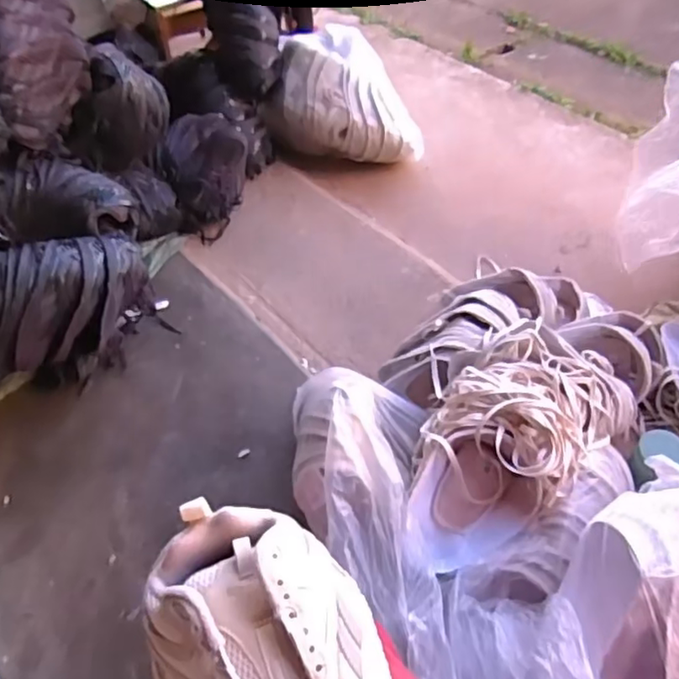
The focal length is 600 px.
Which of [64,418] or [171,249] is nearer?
[64,418]

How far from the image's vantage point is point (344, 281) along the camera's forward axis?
1.27 metres

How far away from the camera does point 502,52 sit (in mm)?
1972

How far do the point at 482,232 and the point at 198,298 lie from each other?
2.138 feet

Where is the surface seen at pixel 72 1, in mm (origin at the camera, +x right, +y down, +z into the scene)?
(-740, -938, 1666)

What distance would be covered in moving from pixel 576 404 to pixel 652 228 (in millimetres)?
496

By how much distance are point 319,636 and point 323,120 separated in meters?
1.25

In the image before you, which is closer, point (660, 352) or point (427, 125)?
point (660, 352)

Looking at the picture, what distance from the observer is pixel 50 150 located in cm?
106.6

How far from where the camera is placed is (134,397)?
109.0cm

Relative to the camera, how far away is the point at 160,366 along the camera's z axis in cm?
112.9

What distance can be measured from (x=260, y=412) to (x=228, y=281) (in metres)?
0.34

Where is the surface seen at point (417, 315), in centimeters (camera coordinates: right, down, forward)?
(15.3, -4.7, 118.3)

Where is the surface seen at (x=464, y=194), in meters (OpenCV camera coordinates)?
(0.300, -0.349, 1.446)

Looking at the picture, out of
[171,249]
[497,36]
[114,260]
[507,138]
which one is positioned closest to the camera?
[114,260]

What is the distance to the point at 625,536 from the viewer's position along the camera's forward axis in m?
0.62

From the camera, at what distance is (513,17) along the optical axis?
2.09 meters

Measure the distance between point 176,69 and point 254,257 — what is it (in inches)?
21.88

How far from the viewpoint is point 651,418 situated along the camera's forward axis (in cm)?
102.3

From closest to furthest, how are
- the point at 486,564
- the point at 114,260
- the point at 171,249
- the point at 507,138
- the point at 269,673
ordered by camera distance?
the point at 269,673
the point at 486,564
the point at 114,260
the point at 171,249
the point at 507,138

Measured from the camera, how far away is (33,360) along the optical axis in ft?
3.19

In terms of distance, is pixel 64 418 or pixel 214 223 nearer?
pixel 64 418

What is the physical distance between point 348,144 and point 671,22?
140.3cm
